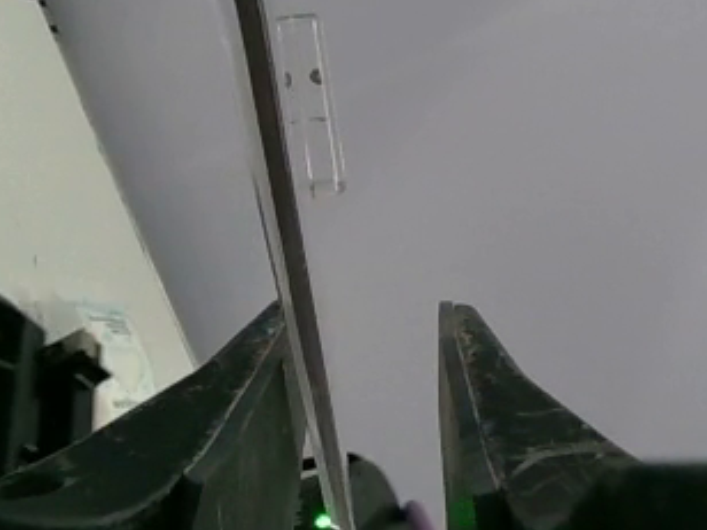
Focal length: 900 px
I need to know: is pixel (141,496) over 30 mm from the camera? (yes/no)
Yes.

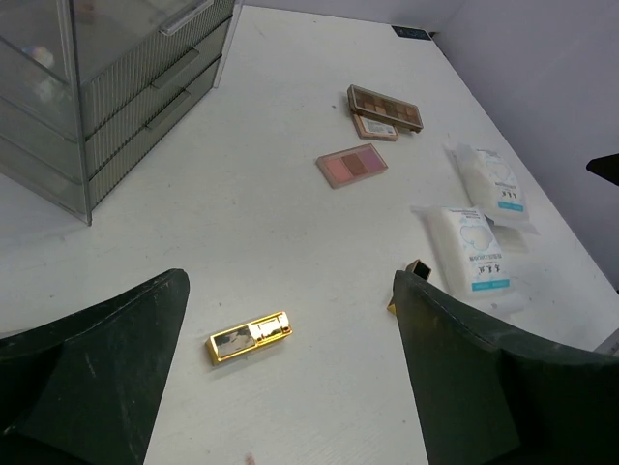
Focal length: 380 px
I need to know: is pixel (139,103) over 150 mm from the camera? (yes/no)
Yes.

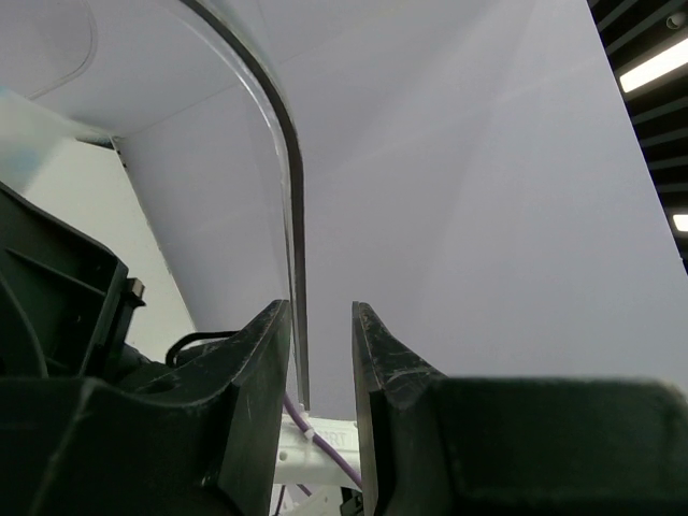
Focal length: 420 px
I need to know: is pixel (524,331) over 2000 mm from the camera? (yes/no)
No.

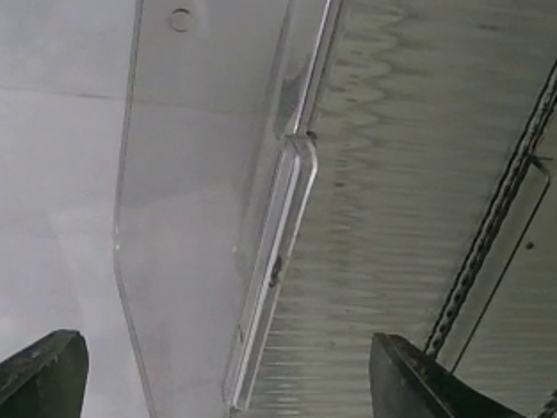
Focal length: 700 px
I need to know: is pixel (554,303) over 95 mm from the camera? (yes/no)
Yes.

